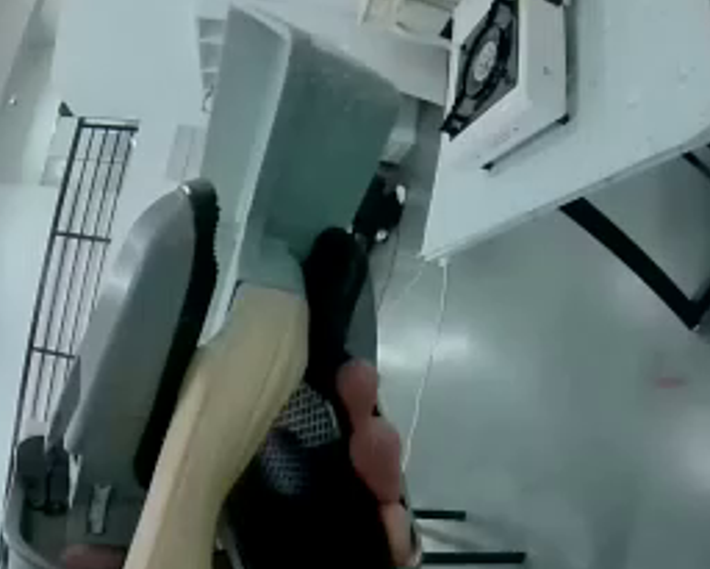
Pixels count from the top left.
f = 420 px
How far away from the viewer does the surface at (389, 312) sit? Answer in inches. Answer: 139.2 inches
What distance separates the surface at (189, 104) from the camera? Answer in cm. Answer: 428.4 centimetres
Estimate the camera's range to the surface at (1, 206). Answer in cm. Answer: 414.5 centimetres
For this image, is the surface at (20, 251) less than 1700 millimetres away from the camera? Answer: Nope
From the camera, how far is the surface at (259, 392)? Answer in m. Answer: 0.089 metres
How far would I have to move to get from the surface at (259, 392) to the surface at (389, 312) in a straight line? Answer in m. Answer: 3.464 metres
